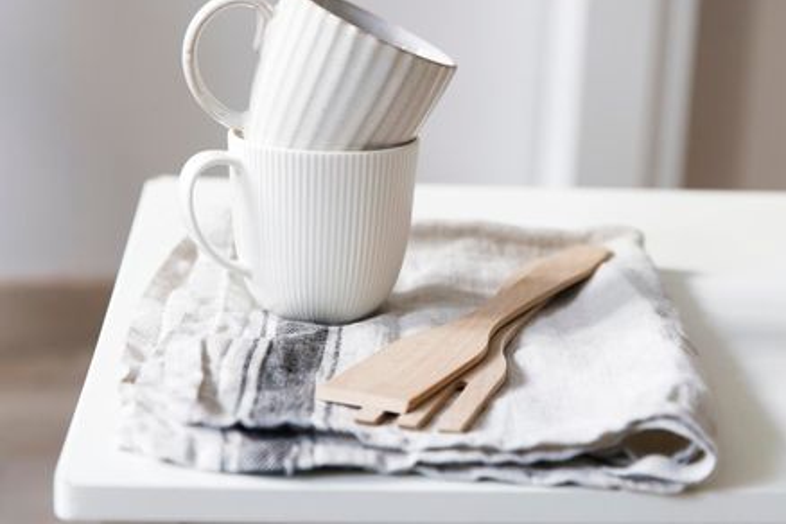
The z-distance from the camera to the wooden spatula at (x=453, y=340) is 38.0 inches.
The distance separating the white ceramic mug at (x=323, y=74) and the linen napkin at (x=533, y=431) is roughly 7.7 inches.
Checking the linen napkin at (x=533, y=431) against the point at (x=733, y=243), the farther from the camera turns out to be the point at (x=733, y=243).
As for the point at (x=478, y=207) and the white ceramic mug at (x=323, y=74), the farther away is the point at (x=478, y=207).
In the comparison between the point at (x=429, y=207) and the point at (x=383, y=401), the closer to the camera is the point at (x=383, y=401).
